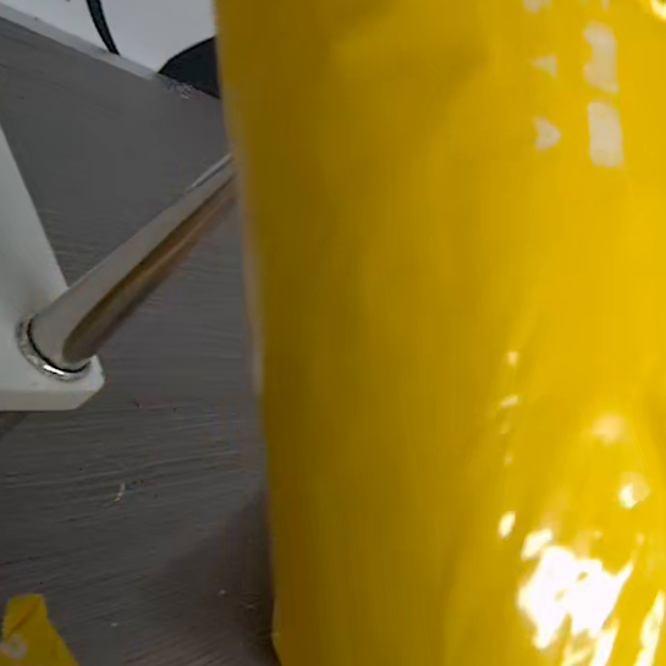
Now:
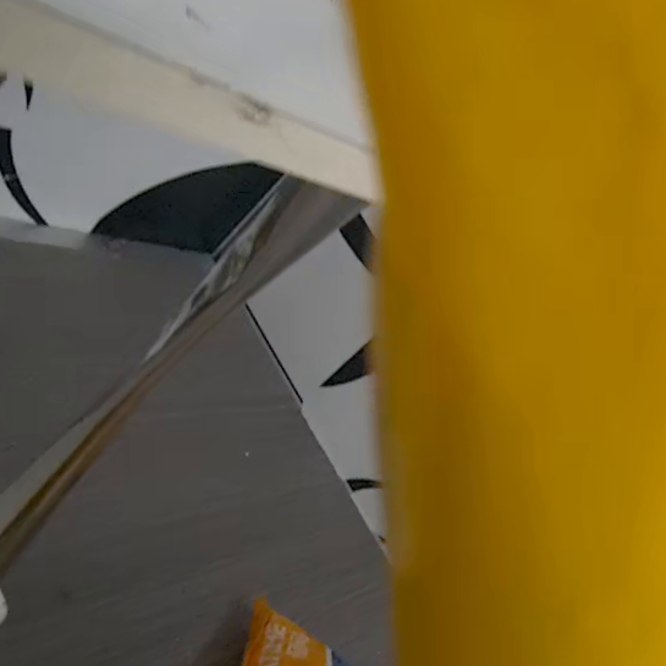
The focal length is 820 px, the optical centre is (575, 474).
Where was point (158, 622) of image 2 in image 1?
[222, 451]
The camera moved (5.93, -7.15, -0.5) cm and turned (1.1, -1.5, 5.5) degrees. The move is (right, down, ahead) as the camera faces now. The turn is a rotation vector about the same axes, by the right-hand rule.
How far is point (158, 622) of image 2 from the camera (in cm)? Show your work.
Match in image 1: (222, 451)
Lens distortion: small, but non-square pixels can throw off triangulation
Depth by eye ≈ 52.2 cm
